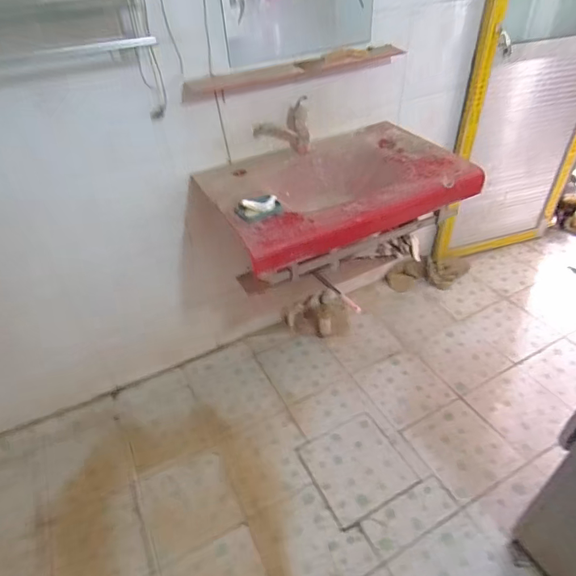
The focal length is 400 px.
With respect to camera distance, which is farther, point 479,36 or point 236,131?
point 479,36

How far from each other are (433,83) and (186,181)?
1.103 m

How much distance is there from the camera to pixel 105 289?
4.673 feet

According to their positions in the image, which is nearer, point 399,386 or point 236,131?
point 236,131

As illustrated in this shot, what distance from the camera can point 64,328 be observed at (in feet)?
4.649

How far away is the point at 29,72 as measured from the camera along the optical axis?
3.229ft

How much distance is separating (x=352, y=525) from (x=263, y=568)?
0.286m

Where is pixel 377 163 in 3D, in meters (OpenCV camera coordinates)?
(0.295, -0.411, 1.342)

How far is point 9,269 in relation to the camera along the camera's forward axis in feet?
4.118

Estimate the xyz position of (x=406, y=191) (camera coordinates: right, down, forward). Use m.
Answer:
(0.346, -0.281, 1.183)

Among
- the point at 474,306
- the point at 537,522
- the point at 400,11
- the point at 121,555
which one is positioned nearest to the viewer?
the point at 537,522

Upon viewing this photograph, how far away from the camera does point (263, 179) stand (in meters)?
1.296

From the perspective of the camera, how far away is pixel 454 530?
1190 millimetres

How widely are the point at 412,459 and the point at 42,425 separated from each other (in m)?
1.333

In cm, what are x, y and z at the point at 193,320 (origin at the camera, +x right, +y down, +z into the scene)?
(-38.0, 13.0, 161.5)

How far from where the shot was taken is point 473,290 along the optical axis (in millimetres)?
2010

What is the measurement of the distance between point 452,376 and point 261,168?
1.098 metres

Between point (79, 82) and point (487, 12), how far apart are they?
4.570 ft

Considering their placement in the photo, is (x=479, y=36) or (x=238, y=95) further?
(x=479, y=36)

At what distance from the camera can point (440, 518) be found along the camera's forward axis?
121.2cm

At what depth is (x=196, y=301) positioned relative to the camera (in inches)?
62.31

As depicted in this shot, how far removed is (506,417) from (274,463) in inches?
33.47

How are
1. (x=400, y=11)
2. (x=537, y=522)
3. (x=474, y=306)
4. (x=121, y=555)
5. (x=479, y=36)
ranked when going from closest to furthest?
(x=537, y=522) → (x=121, y=555) → (x=400, y=11) → (x=479, y=36) → (x=474, y=306)
